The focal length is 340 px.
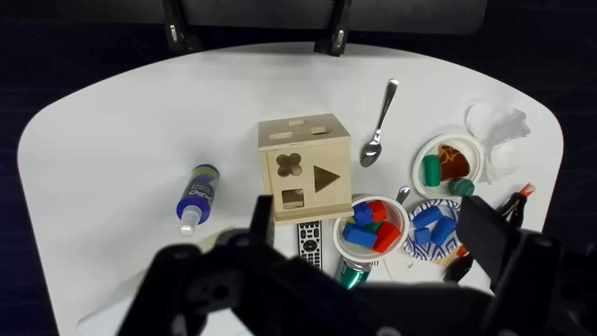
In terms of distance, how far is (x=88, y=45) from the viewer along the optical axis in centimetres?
121.6

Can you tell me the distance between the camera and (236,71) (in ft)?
1.945

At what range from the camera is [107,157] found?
0.623 metres

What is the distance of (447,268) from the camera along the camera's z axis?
821 millimetres

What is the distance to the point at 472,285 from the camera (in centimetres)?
85.3

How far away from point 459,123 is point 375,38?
2.456ft

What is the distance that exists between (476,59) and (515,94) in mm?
848

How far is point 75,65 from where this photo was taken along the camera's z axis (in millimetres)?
1238

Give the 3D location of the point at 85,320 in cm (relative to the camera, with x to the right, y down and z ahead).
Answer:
(-38.3, 26.7, 60.7)

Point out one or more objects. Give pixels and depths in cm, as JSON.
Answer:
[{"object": "remote", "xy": [309, 245], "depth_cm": 73.6}]

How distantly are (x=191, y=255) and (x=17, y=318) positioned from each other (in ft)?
6.971

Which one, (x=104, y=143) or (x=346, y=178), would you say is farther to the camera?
(x=104, y=143)

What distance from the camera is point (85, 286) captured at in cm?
72.2

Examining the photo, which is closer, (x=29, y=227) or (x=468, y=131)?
(x=468, y=131)

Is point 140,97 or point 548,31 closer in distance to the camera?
point 140,97

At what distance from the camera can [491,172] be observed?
0.718 meters

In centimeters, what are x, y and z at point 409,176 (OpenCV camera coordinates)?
(22.3, 1.4, 70.9)

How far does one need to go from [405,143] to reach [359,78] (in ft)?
0.530
